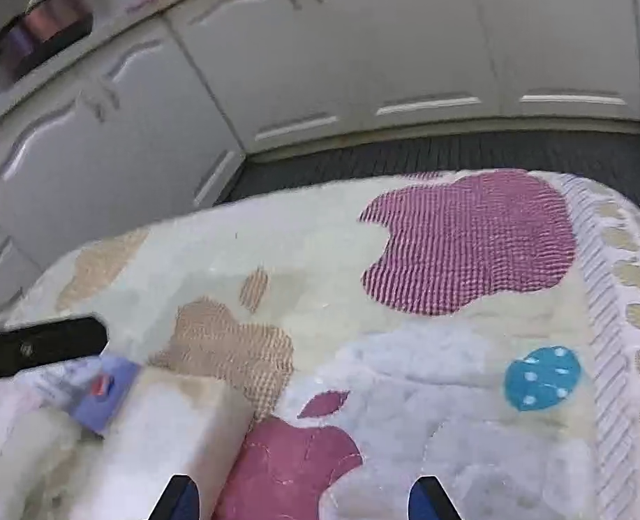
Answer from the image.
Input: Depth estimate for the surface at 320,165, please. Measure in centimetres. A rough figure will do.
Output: About 141 cm
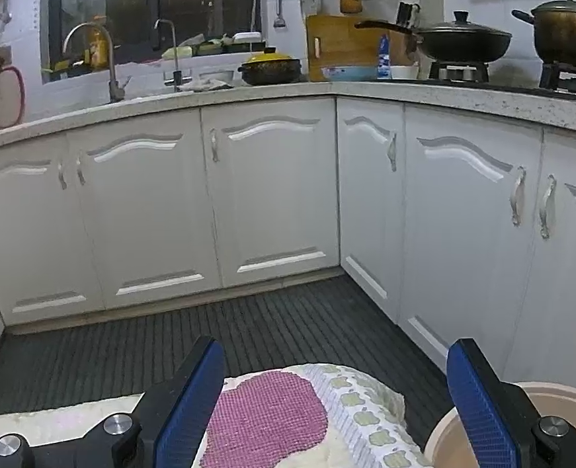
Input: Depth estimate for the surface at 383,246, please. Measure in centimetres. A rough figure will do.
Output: About 118 cm
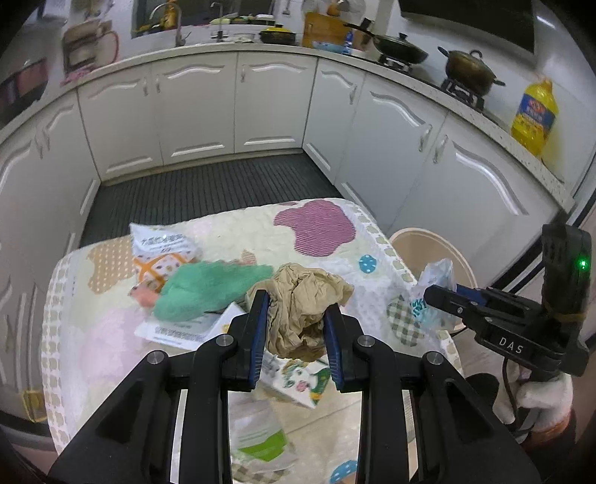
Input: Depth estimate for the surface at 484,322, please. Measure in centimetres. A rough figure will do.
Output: About 11 cm
